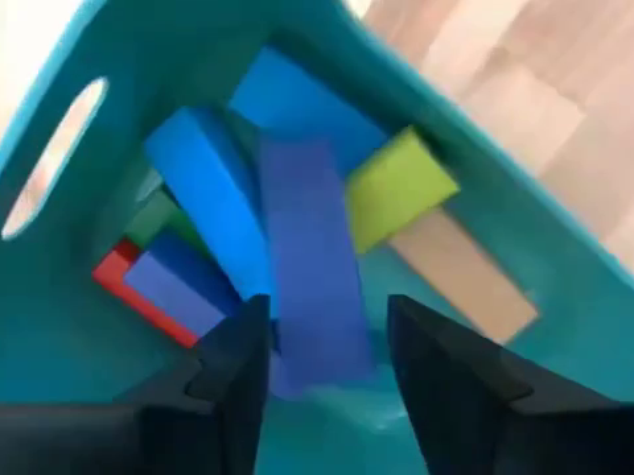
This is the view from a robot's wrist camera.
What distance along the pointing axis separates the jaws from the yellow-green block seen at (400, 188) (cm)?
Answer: Still 3.1 cm.
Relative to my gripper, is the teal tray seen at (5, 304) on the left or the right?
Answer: The answer is left.
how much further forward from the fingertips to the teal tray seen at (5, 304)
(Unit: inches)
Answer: 0.5 in along the approach axis.
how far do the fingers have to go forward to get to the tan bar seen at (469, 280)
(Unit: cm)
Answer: 7.2 cm along the approach axis.
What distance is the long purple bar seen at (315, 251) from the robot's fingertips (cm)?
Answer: approx 1.7 cm
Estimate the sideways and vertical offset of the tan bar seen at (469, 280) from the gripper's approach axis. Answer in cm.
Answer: Move 6.9 cm right and 2.3 cm down.
